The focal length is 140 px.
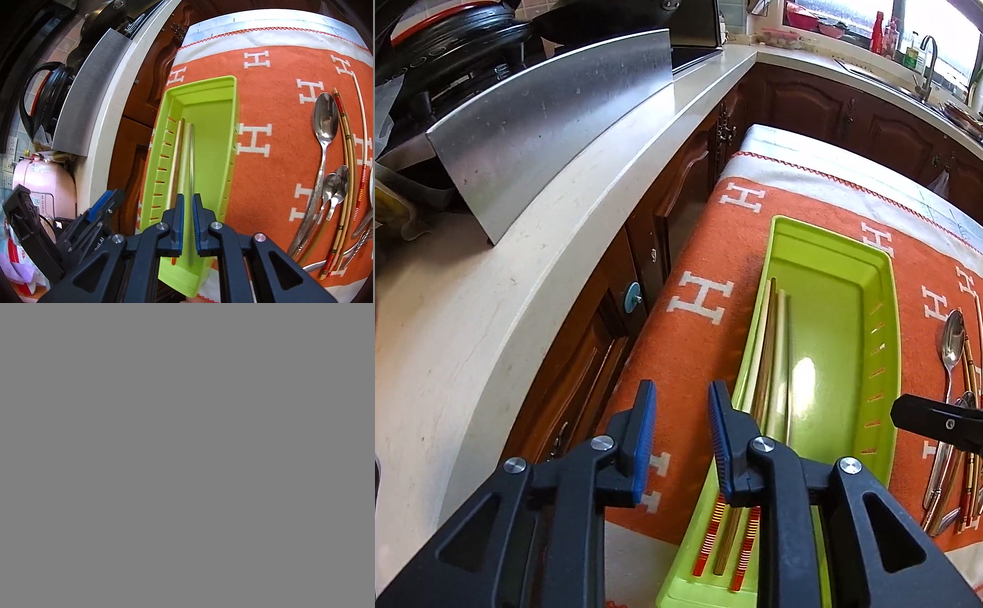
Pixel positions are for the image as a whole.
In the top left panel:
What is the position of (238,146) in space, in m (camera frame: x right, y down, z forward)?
(0.069, -0.019, 0.182)

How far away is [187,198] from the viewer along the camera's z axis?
212 millimetres

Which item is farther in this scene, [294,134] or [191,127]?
[191,127]

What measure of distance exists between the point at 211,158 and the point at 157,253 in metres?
0.15

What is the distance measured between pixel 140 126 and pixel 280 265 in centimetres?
35.6

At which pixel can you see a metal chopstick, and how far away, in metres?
(191,163), 0.215 metres

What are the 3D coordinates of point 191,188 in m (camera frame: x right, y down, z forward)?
(0.007, 0.041, 0.207)

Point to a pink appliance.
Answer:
(44,184)

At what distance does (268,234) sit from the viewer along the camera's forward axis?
13.7cm

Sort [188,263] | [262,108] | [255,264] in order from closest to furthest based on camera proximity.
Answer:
1. [255,264]
2. [262,108]
3. [188,263]

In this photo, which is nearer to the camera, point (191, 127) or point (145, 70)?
point (191, 127)

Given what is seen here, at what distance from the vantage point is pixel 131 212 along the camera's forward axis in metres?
0.34

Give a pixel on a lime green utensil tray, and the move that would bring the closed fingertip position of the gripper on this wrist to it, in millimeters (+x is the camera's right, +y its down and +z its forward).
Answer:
[231,130], offset (45, -67, 11)

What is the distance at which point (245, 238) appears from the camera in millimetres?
71

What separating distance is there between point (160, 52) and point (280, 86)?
14.00 inches

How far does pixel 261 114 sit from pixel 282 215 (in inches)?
5.26

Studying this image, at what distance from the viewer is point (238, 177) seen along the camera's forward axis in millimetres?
175

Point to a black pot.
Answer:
(47, 90)

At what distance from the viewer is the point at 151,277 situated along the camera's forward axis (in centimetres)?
4.4

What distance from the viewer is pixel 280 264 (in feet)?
0.15

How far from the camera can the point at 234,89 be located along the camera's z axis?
145 mm
